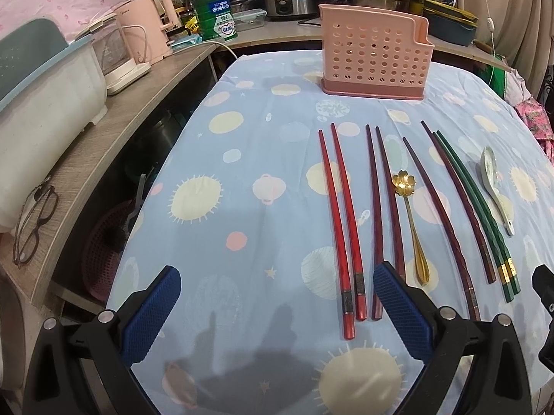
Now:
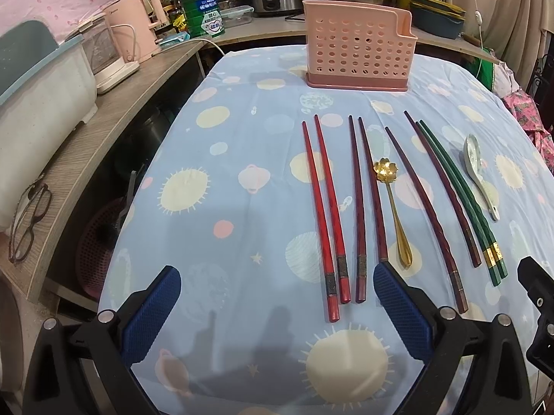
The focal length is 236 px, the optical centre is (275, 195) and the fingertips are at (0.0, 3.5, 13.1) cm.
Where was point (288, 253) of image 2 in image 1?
[304, 268]
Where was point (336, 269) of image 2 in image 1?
[352, 286]
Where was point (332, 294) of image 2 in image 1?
[348, 312]
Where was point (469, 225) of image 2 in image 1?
[485, 240]
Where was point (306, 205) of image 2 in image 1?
[322, 218]
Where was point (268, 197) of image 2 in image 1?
[283, 209]
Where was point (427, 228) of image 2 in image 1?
[444, 244]
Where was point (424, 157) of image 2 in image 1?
[442, 169]
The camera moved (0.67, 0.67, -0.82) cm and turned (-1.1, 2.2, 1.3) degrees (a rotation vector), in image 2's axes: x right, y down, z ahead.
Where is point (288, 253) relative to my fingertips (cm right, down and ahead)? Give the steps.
Match in image 1: (304, 268)
Lens distortion: small
Without the rotation = (304, 268) rotated by (1.1, -2.2, -1.3) degrees = (296, 262)
Shift in y = 262 - 253 = 9 px, too small to triangulate
Estimated depth ≈ 19.8 cm
Right of the camera = (x - centre x) * depth / focal length = (288 - 275) * 19.8 / 236 = 1.1 cm
Down from the camera = (y - centre y) * depth / focal length = (253 - 195) * 19.8 / 236 = 4.9 cm
From the fingertips = (right, down, depth) - fingertips = (1.1, 4.9, 19.8) - (0.0, 3.5, 13.1) = (1.1, 1.4, 6.7) cm
If I closed now, would that point be between the fingertips? no
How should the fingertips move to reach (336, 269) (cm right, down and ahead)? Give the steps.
Match in image 1: (352, 286)
Lens distortion: too large to triangulate
Estimated depth ≈ 18.5 cm
Right of the camera ≈ 5.0 cm
Down from the camera ≈ 6.1 cm
From the fingertips = (right, down, depth) - fingertips = (5.0, 6.1, 18.5) - (0.0, 3.5, 13.1) = (5.0, 2.6, 5.4) cm
If I closed now, would that point be between the fingertips? no
